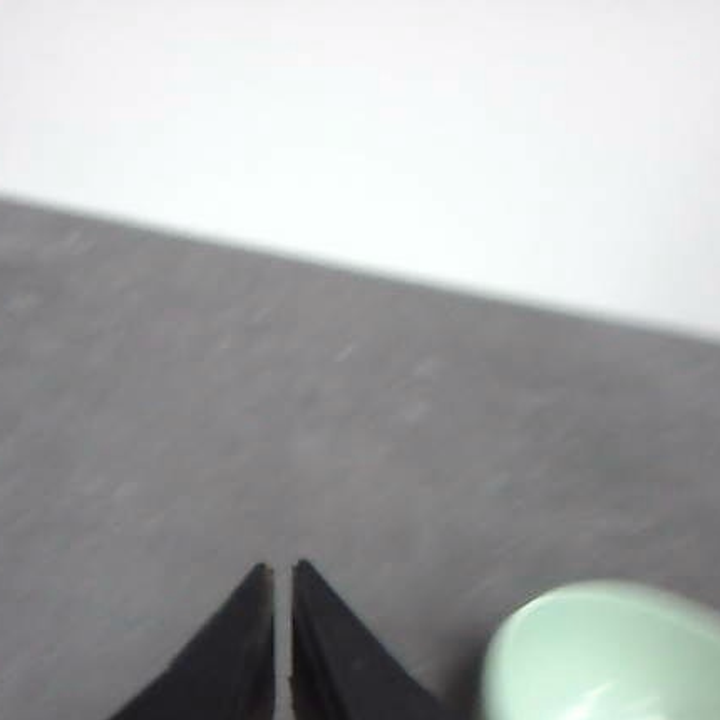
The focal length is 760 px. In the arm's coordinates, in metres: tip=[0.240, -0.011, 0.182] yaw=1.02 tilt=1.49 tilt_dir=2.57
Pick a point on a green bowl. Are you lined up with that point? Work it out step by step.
Green bowl: pixel (623, 690)
Where the gripper would land, going straight down: below the image
Offset right in the image: about 0.166 m
Offset up in the image: about 0.133 m
Image right, in the arm's axes = (cos(yaw), sin(yaw)) = (cos(1.02), sin(1.02)) = (0.523, 0.852)
Image up, in the arm's axes = (-sin(yaw), cos(yaw)) = (-0.852, 0.523)
Move = offset right * image right + offset up * image up = 0.166 * (0.523, 0.852) + 0.133 * (-0.852, 0.523) = (-0.026, 0.211) m
Target = tip + move = (0.240, -0.011) + (-0.026, 0.211) = (0.214, 0.200) m
Distance to move = sqrt((-0.026)^2 + 0.211^2) = 0.213 m
Lined up (within 0.02 m)? 0.213 >= 0.02, so no
